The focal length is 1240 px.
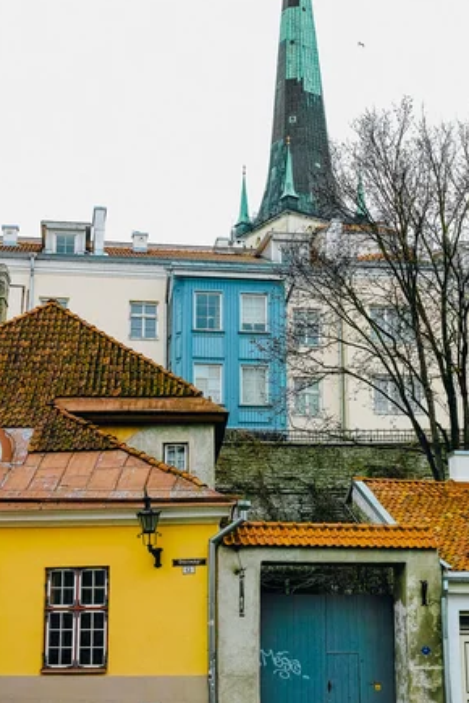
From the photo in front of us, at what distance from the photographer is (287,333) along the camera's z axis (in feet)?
108

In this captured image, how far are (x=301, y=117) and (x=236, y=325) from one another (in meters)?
21.4

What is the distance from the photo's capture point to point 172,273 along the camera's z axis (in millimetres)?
47094

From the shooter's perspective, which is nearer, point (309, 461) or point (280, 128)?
point (309, 461)

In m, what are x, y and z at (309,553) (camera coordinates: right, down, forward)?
(1.19, 3.20, 19.67)

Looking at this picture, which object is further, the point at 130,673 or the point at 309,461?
the point at 309,461

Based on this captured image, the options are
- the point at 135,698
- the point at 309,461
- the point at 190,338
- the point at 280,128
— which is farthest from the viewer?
the point at 280,128

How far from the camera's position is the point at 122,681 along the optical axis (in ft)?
61.7

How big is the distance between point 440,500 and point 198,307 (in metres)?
24.3

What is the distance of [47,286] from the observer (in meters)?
47.1

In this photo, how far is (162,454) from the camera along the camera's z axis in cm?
2310

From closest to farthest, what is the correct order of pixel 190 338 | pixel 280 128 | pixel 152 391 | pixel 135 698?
pixel 135 698
pixel 152 391
pixel 190 338
pixel 280 128

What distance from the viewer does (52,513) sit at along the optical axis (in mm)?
19217

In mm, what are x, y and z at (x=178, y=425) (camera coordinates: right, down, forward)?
(-1036, 1381, 23103)

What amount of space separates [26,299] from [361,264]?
41.4ft

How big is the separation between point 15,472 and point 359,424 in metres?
28.1

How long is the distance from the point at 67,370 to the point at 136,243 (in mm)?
28461

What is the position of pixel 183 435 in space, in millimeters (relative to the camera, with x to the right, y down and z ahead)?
(-948, 1565, 23154)

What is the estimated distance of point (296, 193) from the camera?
205 feet

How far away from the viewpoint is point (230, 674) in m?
18.9

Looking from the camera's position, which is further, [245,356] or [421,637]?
[245,356]

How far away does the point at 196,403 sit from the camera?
906 inches

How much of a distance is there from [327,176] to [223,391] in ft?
56.1
